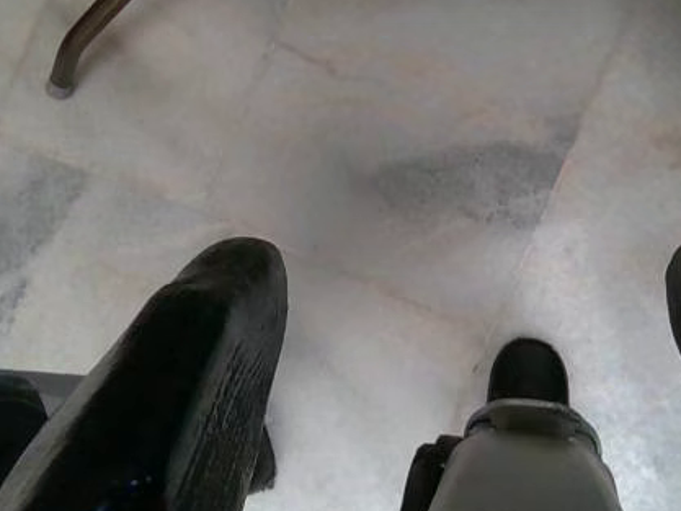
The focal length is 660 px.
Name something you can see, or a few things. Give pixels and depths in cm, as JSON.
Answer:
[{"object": "pale tiled floor", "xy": [394, 121], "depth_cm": 65.1}]

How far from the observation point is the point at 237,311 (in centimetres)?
7.6

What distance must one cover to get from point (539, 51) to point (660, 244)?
0.21 m

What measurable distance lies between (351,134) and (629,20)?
28.9cm

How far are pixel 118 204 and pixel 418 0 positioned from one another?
383 millimetres

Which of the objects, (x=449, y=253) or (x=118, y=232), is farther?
(x=118, y=232)

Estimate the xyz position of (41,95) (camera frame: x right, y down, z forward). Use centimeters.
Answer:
(-33.9, -18.2, 76.0)

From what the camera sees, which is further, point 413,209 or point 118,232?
point 118,232

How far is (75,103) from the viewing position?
0.75 metres

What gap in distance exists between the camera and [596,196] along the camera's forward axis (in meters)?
0.60

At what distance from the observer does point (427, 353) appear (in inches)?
24.81

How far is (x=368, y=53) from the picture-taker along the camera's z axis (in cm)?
66.1

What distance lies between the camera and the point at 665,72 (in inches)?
23.32

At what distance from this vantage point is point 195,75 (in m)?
0.71

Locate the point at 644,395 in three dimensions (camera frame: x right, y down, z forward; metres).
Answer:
(0.271, 0.125, 0.581)

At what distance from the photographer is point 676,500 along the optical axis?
0.57 meters

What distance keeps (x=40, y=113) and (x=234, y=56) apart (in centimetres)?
24.0

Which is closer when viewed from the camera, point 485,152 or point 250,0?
point 485,152
